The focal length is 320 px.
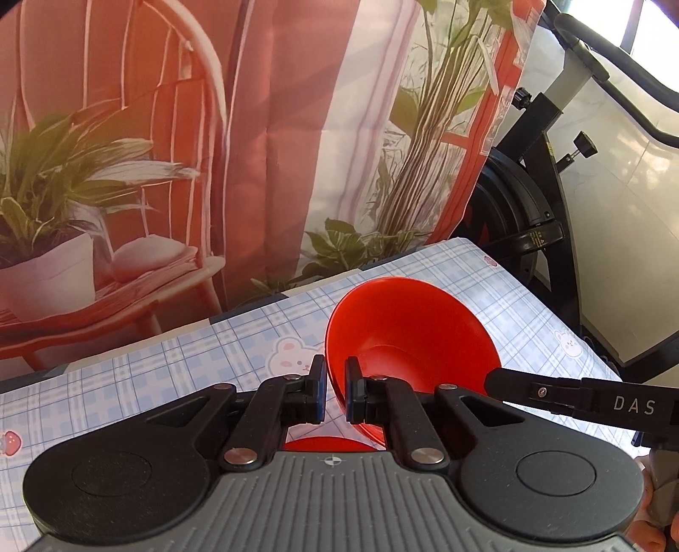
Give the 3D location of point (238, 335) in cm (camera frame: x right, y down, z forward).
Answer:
(-8.3, 4.4, 26.6)

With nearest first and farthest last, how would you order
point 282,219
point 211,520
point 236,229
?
point 211,520 < point 236,229 < point 282,219

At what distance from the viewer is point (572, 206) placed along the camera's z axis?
68.0 centimetres

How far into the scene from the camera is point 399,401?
0.09m

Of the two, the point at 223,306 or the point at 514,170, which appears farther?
the point at 514,170

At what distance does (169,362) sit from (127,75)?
0.762 feet

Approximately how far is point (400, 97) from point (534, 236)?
1.403 feet

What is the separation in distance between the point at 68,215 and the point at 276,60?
22.7 cm

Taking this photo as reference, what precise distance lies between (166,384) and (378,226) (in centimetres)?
38.9

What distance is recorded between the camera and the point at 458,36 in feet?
0.92

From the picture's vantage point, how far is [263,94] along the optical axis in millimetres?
241

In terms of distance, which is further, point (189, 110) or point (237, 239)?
point (237, 239)

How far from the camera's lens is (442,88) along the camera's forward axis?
13.22 inches

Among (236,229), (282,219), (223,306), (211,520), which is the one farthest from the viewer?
(223,306)

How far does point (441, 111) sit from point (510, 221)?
0.35m

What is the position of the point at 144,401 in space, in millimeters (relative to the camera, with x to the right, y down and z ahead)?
(-146, 90, 201)

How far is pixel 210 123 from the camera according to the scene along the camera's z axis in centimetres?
23.3

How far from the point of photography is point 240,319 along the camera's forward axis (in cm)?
28.1

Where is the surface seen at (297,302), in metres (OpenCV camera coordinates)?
(-0.034, 0.017, 0.307)

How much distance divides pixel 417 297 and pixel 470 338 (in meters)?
0.04

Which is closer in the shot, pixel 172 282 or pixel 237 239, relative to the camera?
pixel 172 282

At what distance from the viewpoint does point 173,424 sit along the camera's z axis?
2.96 inches

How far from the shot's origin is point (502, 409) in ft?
0.24
